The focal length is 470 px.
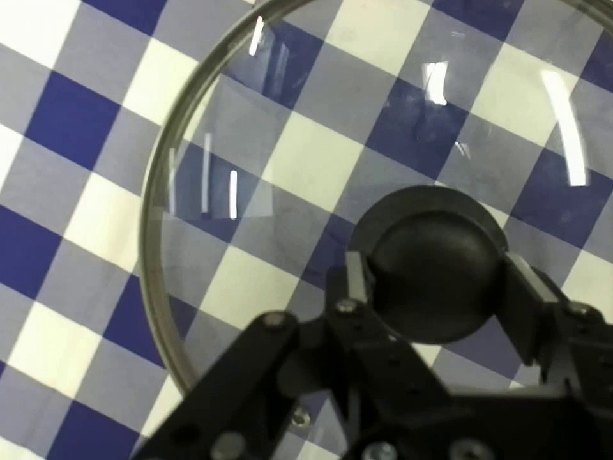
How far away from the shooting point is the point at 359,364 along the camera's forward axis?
10.0 centimetres

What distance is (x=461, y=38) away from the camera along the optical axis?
24.1cm

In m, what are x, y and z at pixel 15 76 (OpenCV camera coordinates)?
(-0.160, -0.085, 0.274)

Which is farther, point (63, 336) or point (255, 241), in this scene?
point (63, 336)

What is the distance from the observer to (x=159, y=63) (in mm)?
263

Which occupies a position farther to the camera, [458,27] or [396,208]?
[458,27]

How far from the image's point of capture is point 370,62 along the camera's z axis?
246mm

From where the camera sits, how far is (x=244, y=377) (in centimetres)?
9.9

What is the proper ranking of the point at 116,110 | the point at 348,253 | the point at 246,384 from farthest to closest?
1. the point at 116,110
2. the point at 348,253
3. the point at 246,384

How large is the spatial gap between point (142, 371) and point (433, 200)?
0.20m

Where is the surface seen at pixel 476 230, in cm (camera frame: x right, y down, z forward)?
(5.9, 0.0, 15.8)

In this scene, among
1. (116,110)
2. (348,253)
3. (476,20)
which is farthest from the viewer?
(116,110)

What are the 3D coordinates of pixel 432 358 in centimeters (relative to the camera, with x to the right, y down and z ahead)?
(7.0, 7.2, 25.6)

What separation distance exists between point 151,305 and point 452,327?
0.436 ft

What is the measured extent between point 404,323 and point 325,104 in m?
0.13

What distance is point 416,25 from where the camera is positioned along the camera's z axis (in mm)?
243

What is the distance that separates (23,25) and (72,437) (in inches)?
9.23

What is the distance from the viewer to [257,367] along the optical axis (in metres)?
0.10

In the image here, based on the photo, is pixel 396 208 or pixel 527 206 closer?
pixel 396 208

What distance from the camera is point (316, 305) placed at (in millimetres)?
243

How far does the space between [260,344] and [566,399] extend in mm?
67

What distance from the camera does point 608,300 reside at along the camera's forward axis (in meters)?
0.24

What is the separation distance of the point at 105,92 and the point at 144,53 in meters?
0.03
